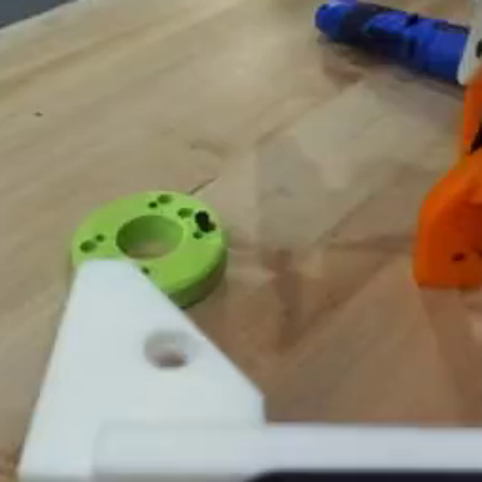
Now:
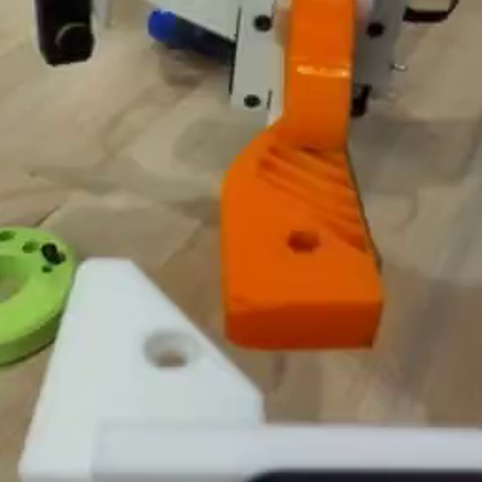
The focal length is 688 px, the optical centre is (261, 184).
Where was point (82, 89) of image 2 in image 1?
[247, 71]
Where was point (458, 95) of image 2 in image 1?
out of view
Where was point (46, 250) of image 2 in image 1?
[199, 217]
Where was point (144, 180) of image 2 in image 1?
[296, 165]
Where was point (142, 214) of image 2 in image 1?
[291, 197]
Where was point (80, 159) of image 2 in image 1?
[238, 137]
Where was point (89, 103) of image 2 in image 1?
[252, 85]
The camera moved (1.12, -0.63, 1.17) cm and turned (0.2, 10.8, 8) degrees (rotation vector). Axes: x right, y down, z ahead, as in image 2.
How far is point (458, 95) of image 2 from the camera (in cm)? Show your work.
Same point in image 1: out of view, so can't triangulate
Depth by eye ≈ 56.2 cm
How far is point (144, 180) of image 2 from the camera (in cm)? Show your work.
Same point in image 1: (296, 165)
Lens distortion: small
Corrected for the turn = (296, 165) rotated by (-0.2, -10.8, -8) degrees = (163, 172)
Disparity in x = 163 - 144 = 19 px
Pixels from centre = 163 - 261 = -98 px
Depth = (focal length · move right - pixels from centre · move ahead) / disparity = (688 · 1.12 - (-98) · 1.17) / 19 = (770.56 - (-114.66)) / 19 = 885.22 / 19 = 46.6 cm
